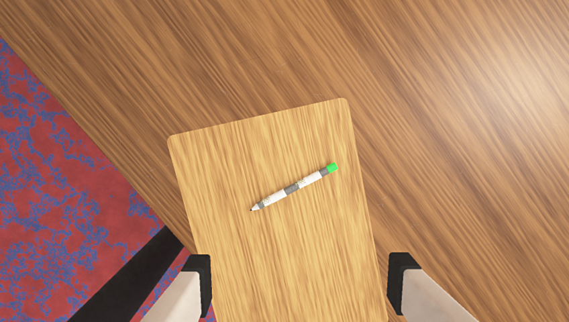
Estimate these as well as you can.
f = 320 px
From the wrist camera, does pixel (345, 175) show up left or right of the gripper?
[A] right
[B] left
[A]
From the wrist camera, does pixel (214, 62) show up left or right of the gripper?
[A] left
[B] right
[A]
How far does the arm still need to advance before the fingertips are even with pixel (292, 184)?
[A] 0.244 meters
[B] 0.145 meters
[A]
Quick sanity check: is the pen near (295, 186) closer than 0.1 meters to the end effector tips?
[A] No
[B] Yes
[A]
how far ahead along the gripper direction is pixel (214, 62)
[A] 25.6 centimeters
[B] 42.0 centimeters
[A]
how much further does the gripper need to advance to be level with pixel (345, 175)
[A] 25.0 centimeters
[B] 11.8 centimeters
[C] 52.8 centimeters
[A]
